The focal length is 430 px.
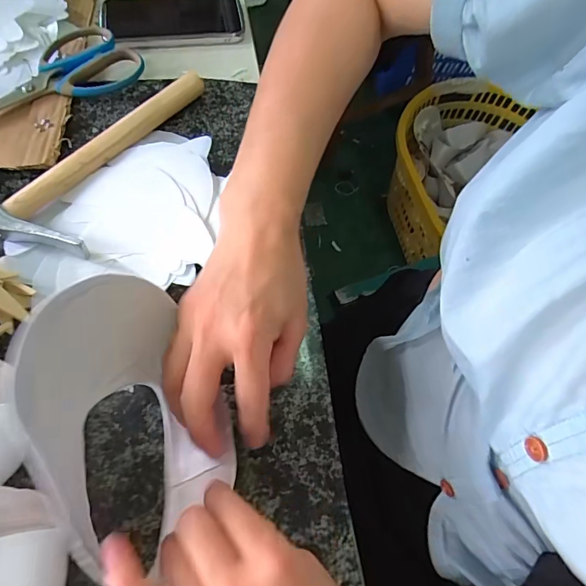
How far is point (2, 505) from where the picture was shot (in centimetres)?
22.2

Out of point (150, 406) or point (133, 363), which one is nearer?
point (133, 363)

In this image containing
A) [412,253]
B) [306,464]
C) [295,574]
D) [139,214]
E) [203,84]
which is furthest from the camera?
[412,253]

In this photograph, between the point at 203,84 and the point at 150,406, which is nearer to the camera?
the point at 150,406

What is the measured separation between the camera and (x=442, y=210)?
111.5 cm

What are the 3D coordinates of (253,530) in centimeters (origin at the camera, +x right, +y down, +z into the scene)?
(-2.1, 11.5, 21.5)

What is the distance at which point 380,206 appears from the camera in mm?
1357

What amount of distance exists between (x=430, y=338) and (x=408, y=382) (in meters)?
0.048

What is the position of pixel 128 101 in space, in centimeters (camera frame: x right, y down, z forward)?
(-17.1, -19.9, 42.1)

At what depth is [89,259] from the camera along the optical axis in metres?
0.340

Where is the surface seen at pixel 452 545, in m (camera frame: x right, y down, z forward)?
(0.119, 0.192, 0.358)

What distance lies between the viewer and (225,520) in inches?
8.81

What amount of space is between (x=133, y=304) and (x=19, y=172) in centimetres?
21.7

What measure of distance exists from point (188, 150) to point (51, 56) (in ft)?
0.673

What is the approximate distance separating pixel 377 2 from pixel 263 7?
1684 mm

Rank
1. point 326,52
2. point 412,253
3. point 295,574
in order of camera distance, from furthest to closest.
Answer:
point 412,253 > point 326,52 > point 295,574

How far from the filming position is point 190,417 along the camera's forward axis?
254mm

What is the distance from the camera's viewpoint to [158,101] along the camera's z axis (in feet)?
1.291

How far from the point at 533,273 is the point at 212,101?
0.341 metres

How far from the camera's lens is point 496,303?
0.820ft

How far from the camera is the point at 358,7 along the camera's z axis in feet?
0.927

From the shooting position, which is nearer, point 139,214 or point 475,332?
point 475,332

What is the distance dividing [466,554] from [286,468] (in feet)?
0.533
